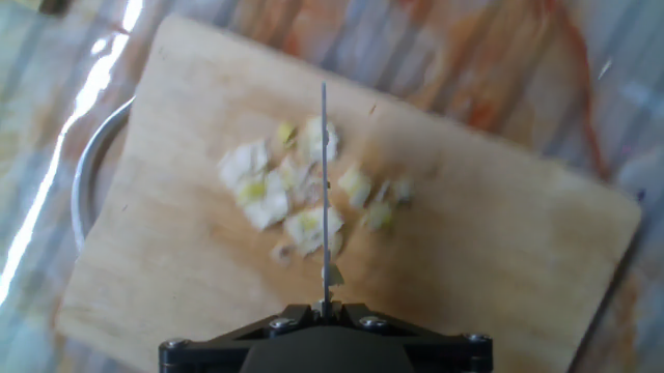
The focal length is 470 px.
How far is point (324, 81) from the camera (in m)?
0.31
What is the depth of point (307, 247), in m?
0.31
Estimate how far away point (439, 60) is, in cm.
31.4
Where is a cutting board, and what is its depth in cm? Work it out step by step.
Pixel: (494, 259)
Endpoints: (116, 174), (574, 354)
Size in the image = √((574 - 116)² + (354 - 174)²) = 492 px
Actual size ≈ 32.5 cm
Distance = focal length × actual size / size in the image = 470 × 32.5 / 492 = 31.0 cm
